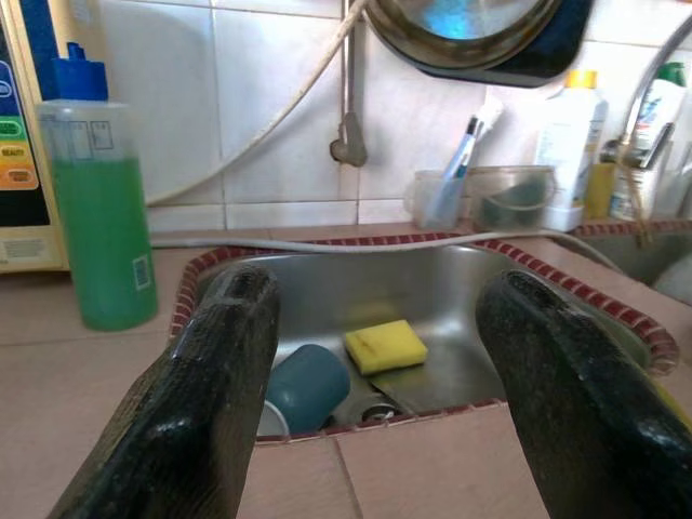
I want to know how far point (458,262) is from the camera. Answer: 60.1 cm.
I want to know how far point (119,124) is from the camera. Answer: 30.6 cm.
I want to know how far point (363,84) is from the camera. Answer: 58.4 cm.
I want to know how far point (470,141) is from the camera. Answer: 56.8 cm.
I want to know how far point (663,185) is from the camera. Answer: 71.5 cm.
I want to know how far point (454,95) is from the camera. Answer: 62.5 cm.
